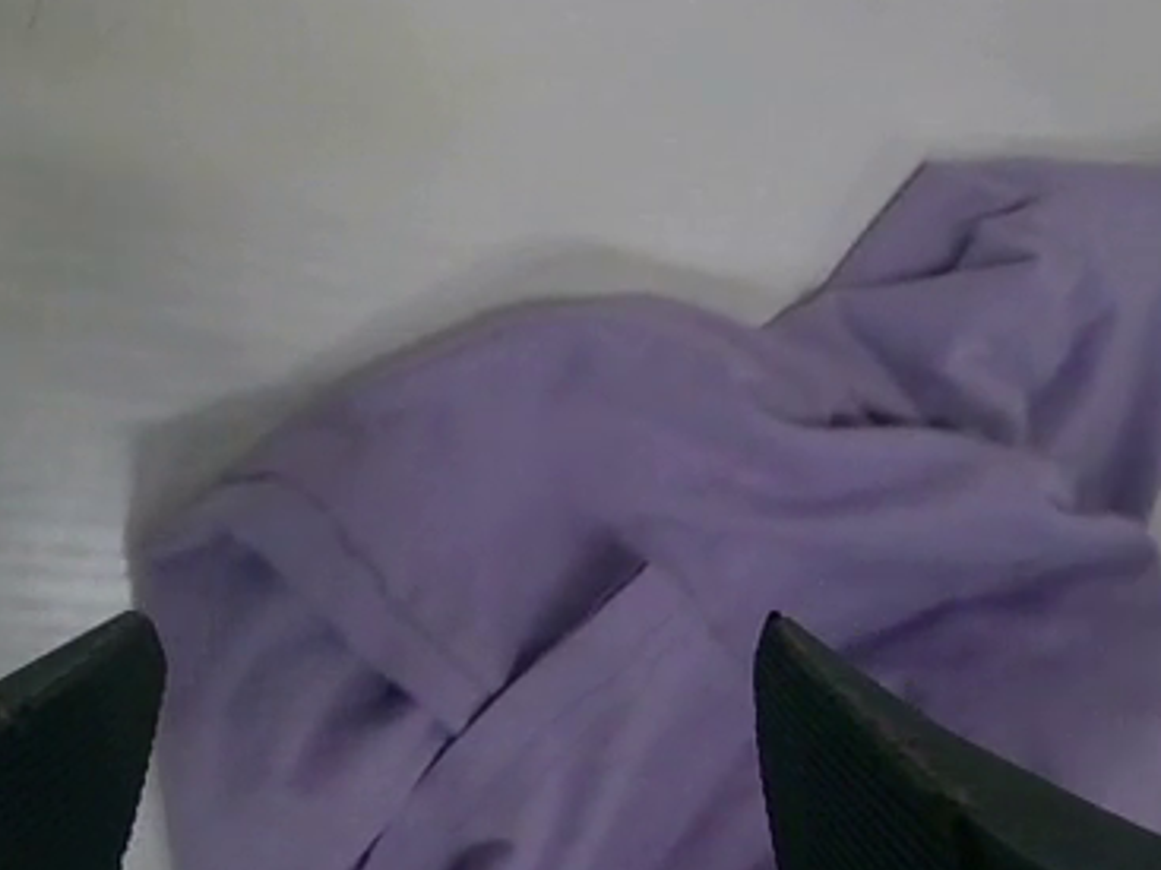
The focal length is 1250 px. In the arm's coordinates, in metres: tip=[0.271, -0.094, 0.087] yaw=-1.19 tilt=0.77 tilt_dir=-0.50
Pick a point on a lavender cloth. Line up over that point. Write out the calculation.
Lavender cloth: at (460, 618)
Where the gripper would land: (173, 431)
Offset right in the picture ~ 0.055 m
Offset up in the picture ~ -0.052 m
Picture right, in the arm's axes = (cos(yaw), sin(yaw)) = (cos(-1.19), sin(-1.19)) = (0.372, -0.928)
Picture up, in the arm's axes = (-sin(yaw), cos(yaw)) = (0.928, 0.372)
Move = offset right * picture right + offset up * picture up = 0.055 * (0.372, -0.928) + (-0.052) * (0.928, 0.372) = (-0.028, -0.070) m
Target = tip + move = (0.271, -0.094) + (-0.028, -0.070) = (0.243, -0.164) m
Length of the move = sqrt((-0.028)**2 + (-0.070)**2) = 0.075 m
Lined up already (within 0.02 m)? 0.075 >= 0.02, so no
